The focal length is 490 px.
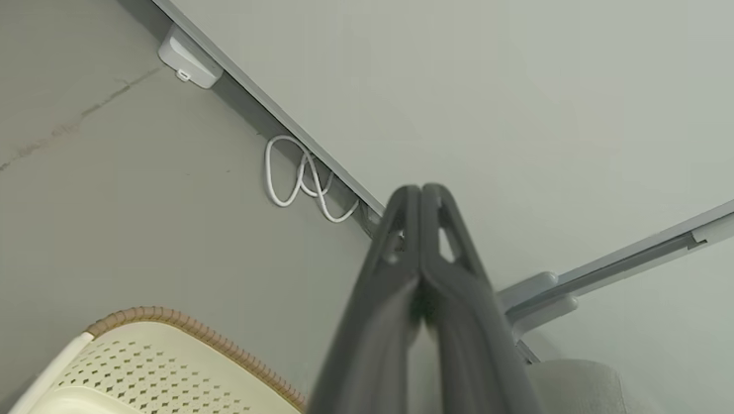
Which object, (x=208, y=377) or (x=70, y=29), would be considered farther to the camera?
(x=70, y=29)

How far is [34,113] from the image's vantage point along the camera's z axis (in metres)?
0.592

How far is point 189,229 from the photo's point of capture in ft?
2.209

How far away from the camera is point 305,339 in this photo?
0.727m

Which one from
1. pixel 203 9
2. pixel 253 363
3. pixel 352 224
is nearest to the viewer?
pixel 253 363

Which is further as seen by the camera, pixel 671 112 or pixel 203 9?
pixel 203 9

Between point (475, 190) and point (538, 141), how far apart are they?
0.142m

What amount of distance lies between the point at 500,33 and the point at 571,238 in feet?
1.330

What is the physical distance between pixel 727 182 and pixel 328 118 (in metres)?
0.655

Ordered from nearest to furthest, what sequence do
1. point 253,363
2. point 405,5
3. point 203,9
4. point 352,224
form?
point 253,363 → point 405,5 → point 203,9 → point 352,224

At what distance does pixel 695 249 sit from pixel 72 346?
896 millimetres

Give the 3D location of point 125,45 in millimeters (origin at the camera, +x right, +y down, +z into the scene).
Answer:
(-350, -237, 730)

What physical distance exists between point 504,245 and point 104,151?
2.115 feet

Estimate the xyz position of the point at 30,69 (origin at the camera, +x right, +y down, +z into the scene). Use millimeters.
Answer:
(-400, -165, 610)

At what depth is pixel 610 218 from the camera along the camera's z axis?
0.796 metres

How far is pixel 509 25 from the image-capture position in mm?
630

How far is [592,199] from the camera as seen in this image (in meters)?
0.778

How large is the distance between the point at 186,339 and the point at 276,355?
252 millimetres

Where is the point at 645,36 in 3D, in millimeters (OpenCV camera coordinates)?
(379, -232, 596)

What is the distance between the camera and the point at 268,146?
33.62 inches

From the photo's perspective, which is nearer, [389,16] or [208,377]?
[208,377]

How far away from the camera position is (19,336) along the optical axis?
491 mm

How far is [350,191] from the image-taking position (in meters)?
0.961
